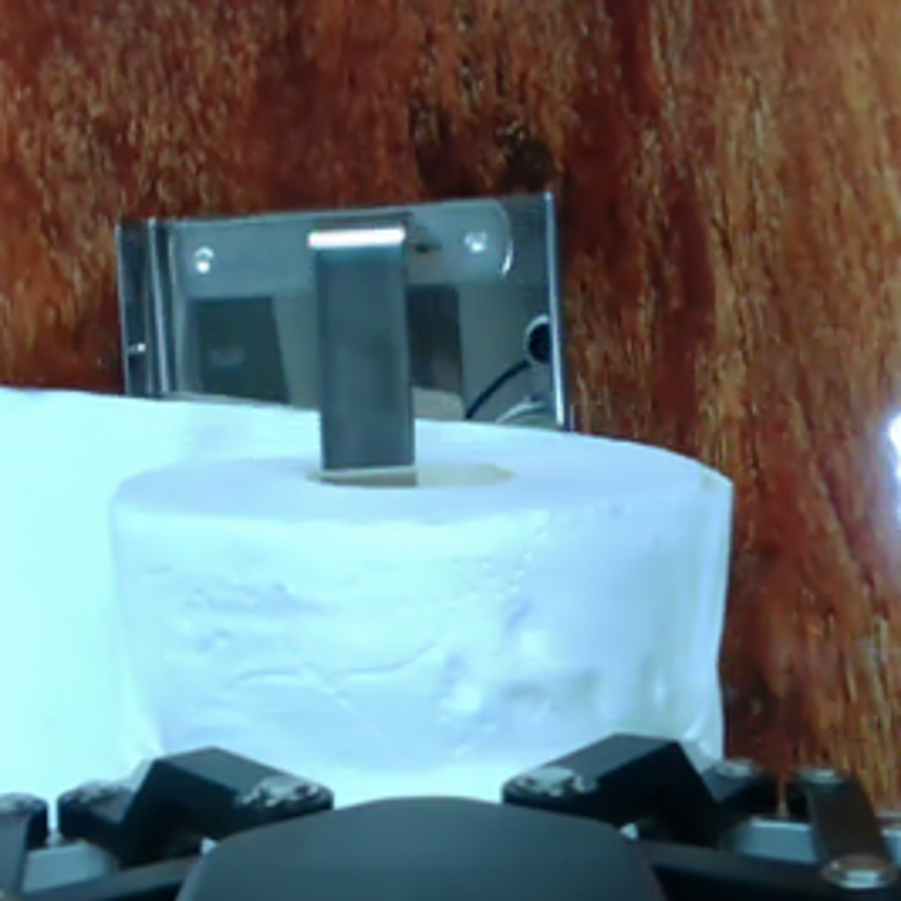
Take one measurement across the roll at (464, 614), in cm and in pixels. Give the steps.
Real size ~ 9.3 cm
Endpoints: (124, 623), (722, 608)
Size in the image = sqrt((722 - 124)**2 + (623 - 608)**2) = 598 px
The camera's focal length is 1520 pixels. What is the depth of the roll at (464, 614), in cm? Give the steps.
Depth = focal length * real size / size in the image = 1520 * 9.3 / 598 = 23.6 cm
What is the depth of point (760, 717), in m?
0.364
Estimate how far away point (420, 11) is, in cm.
36.4
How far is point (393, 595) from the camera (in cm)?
21.8
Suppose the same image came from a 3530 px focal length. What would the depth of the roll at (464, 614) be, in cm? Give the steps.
Depth = focal length * real size / size in the image = 3530 * 9.3 / 598 = 54.9 cm
